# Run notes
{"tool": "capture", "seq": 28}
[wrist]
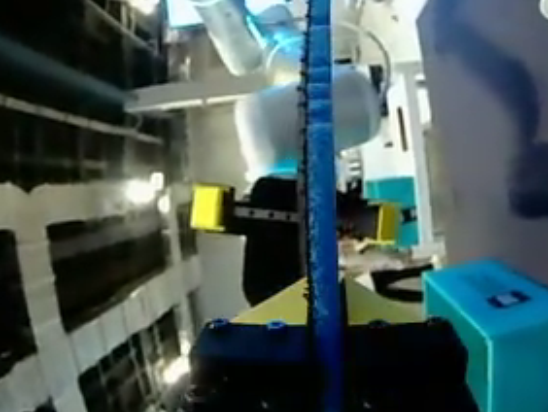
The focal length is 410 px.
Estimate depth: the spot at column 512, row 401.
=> approximately 0.40 metres
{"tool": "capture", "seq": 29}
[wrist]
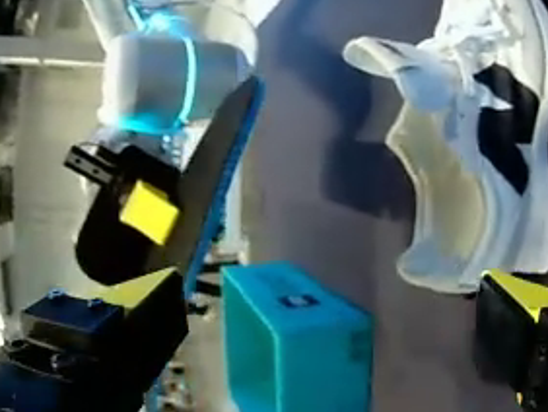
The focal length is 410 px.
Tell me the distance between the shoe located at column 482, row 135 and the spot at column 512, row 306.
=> approximately 0.21 metres
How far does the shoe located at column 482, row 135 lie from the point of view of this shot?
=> approximately 0.26 metres
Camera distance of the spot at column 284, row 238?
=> approximately 0.90 metres
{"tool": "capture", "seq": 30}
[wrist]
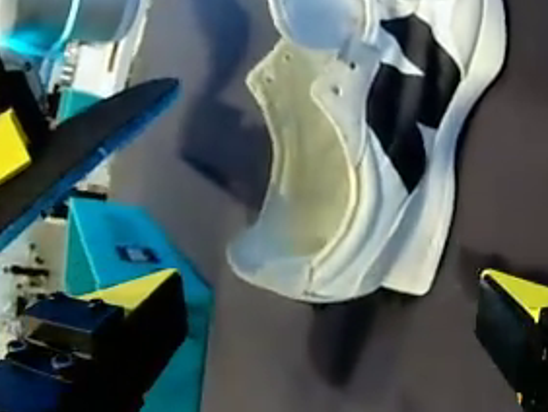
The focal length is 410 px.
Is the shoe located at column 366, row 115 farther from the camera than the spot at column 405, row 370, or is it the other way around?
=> the spot at column 405, row 370
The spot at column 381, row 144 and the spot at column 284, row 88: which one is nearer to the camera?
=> the spot at column 381, row 144
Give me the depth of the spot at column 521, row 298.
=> approximately 0.08 metres
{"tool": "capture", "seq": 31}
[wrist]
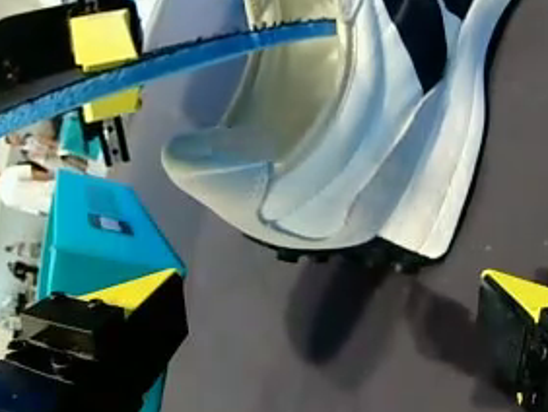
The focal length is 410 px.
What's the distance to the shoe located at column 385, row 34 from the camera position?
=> approximately 0.13 metres
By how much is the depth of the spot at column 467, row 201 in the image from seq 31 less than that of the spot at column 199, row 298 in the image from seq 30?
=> 0.31 metres
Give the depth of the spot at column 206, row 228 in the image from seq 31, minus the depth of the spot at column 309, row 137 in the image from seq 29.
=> -0.36 metres
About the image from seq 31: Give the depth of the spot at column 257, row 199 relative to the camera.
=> approximately 0.14 metres
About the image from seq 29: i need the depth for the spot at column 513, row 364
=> approximately 0.08 metres
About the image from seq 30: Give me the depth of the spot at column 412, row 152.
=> approximately 0.21 metres
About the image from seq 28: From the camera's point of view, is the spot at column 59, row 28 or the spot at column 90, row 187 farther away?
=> the spot at column 90, row 187
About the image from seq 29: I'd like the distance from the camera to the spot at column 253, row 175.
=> approximately 1.13 metres
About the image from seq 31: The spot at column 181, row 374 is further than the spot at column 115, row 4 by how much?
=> approximately 0.19 metres
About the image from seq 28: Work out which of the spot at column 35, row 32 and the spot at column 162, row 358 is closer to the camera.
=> the spot at column 35, row 32
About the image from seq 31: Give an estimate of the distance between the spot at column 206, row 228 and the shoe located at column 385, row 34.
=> approximately 0.30 metres
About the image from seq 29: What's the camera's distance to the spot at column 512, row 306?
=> approximately 0.08 metres
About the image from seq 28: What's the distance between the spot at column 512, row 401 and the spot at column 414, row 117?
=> approximately 1.30 metres
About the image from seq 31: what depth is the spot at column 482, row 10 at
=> approximately 0.15 metres
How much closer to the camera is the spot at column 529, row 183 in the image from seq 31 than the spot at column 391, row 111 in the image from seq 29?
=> 0.35 metres
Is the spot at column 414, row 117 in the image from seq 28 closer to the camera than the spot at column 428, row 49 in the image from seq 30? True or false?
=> false
